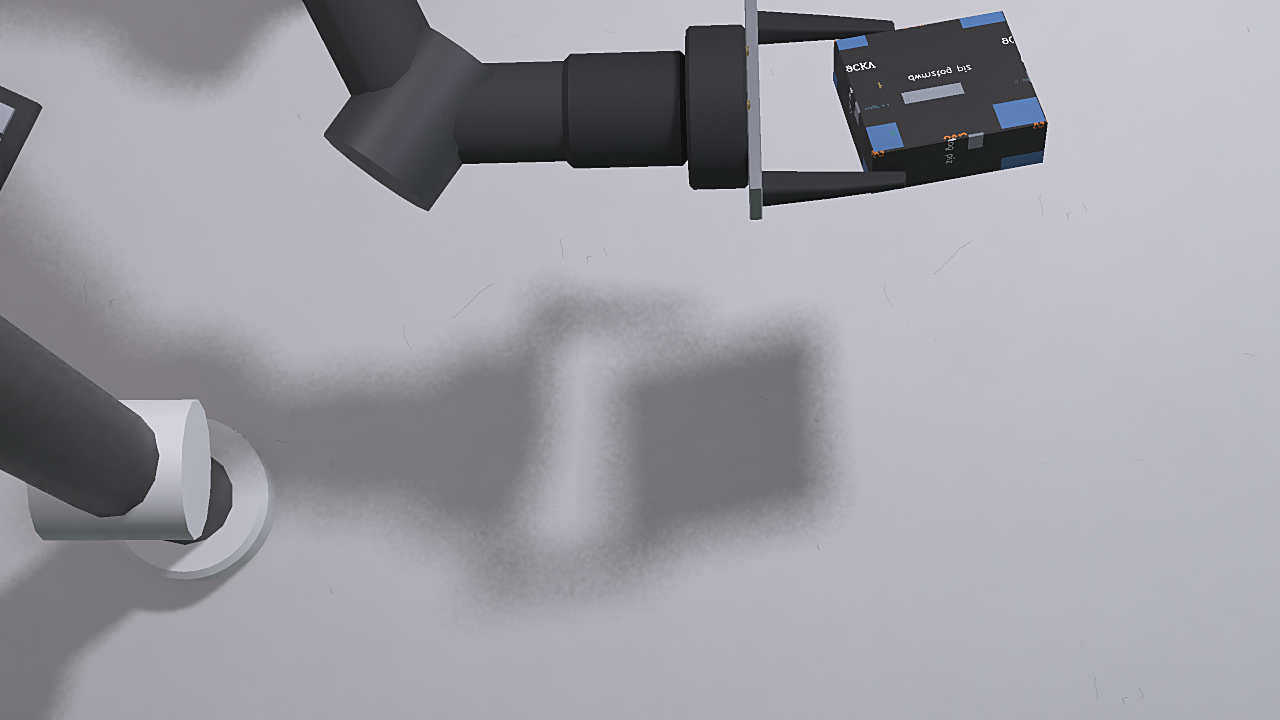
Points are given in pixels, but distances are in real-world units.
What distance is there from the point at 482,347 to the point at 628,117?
316 millimetres

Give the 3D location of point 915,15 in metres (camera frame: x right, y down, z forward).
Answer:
(0.162, -0.202, 1.423)

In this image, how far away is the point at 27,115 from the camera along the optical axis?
1.42 metres

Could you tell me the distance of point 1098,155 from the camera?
4.617ft

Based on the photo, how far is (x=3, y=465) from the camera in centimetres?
101.5

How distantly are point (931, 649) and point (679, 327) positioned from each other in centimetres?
23.3

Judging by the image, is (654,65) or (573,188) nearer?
(654,65)

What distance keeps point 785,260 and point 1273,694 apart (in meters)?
0.37

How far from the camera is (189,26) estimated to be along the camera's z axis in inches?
56.48

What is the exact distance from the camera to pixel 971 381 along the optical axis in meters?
1.39

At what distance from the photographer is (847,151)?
4.633 ft

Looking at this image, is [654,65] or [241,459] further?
[241,459]

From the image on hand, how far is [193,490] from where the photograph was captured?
47.31 inches

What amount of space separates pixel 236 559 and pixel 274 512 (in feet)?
0.13

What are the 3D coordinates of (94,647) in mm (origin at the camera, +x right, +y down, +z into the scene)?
(-311, 164, 1383)

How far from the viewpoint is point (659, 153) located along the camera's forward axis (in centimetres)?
112.6

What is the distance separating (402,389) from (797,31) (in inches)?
14.30

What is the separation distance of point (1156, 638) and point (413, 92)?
54.5 cm

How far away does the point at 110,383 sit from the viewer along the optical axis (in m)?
1.41

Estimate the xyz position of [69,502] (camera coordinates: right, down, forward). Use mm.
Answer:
(-267, 67, 1134)
